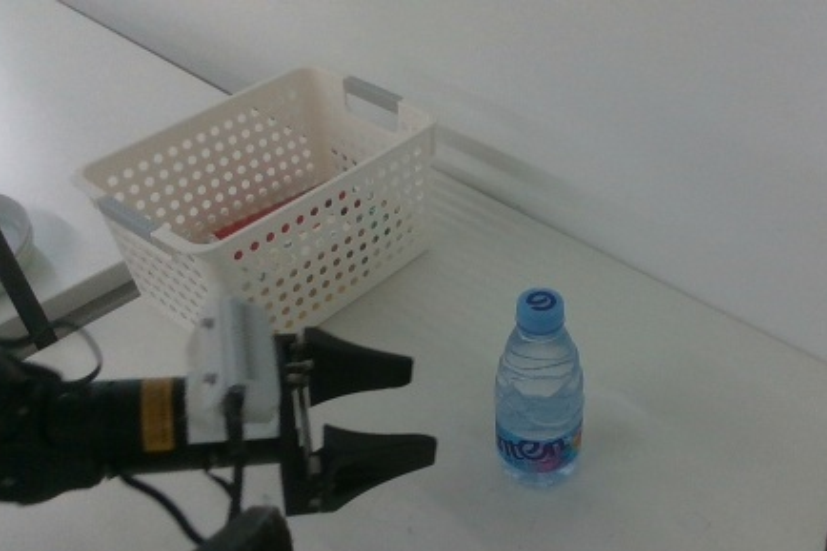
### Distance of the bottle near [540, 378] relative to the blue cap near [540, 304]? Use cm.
5.0 centimetres

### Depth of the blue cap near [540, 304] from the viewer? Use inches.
21.5 inches

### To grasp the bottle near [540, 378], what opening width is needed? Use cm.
5.8 centimetres

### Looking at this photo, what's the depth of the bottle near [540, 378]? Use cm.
56.2 centimetres

